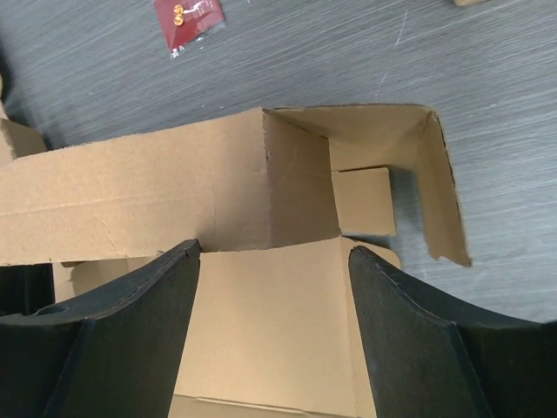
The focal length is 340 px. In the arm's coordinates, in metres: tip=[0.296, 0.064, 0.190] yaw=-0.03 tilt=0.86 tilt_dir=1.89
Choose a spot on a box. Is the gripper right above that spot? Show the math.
Box: at (270, 183)
Where the gripper would land: (273, 249)
Error right in the picture ≈ -0.001 m
Error up in the picture ≈ 0.029 m
Picture right, in the arm's axes = (cos(yaw), sin(yaw)) = (cos(-0.03), sin(-0.03)) = (1.000, -0.030)
Picture up, in the arm's axes = (-sin(yaw), cos(yaw)) = (0.030, 1.000)
Move = error right · picture right + error up · picture up = -0.001 · (1.000, -0.030) + 0.029 · (0.030, 1.000) = (0.000, 0.029) m
New position = tip + move = (0.296, 0.064) + (0.000, 0.029) = (0.296, 0.093) m
Distance to move = √(0.000² + 0.029²) = 0.029 m
Lined up (within 0.02 m)? 0.029 ≥ 0.02, so no
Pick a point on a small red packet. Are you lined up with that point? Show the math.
Small red packet: at (184, 19)
Where the gripper would land: (273, 249)
Error right in the picture ≈ -0.165 m
Error up in the picture ≈ 0.193 m
Picture right, in the arm's axes = (cos(yaw), sin(yaw)) = (cos(-0.03), sin(-0.03)) = (1.000, -0.030)
Picture up, in the arm's axes = (-sin(yaw), cos(yaw)) = (0.030, 1.000)
Move = error right · picture right + error up · picture up = -0.165 · (1.000, -0.030) + 0.193 · (0.030, 1.000) = (-0.159, 0.198) m
New position = tip + move = (0.296, 0.064) + (-0.159, 0.198) = (0.137, 0.262) m
Distance to move = √((-0.159)² + 0.198²) = 0.254 m
Lined up (within 0.02 m)? 0.254 ≥ 0.02, so no
